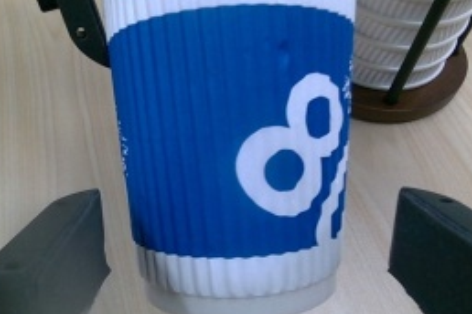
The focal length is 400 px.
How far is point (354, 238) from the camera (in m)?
0.207
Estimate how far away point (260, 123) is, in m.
0.083
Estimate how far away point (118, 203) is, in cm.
22.2
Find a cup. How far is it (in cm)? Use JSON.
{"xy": [231, 39], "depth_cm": 7.9}
